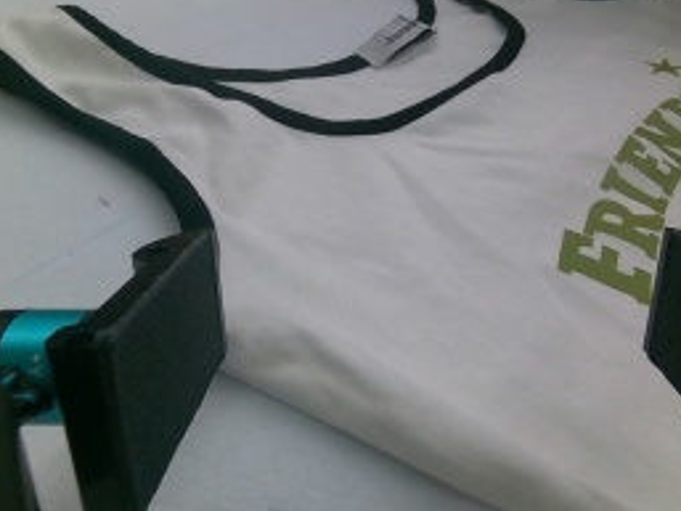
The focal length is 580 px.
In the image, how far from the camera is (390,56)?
0.28 m

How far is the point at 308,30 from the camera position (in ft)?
0.96

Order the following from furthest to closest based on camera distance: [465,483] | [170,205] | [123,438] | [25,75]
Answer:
[25,75] → [170,205] → [465,483] → [123,438]

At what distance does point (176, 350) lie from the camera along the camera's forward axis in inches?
3.36

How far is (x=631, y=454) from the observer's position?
0.419 ft

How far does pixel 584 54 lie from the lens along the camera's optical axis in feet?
0.94

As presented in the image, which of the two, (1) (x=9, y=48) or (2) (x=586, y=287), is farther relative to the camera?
(1) (x=9, y=48)

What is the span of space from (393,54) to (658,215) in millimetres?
147

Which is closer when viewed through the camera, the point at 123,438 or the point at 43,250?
the point at 123,438

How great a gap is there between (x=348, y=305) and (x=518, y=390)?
0.164 ft

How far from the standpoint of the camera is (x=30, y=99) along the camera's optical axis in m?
0.23

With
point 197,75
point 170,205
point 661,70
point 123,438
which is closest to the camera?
point 123,438

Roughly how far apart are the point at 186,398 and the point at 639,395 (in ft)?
0.37

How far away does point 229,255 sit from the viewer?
6.77 inches

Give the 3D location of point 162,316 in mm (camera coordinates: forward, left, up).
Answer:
(81, 24, -8)

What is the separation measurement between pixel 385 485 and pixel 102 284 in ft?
0.31

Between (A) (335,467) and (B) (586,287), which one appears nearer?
(A) (335,467)

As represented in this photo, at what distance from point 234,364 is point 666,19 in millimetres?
325

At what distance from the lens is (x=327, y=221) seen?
185 mm

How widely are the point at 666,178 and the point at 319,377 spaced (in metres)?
0.15

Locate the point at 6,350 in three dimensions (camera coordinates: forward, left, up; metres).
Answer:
(0.078, 0.043, -0.012)

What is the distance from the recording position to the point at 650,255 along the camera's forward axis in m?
0.18

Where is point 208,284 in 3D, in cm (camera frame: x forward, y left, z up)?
(9.9, 2.2, -0.5)
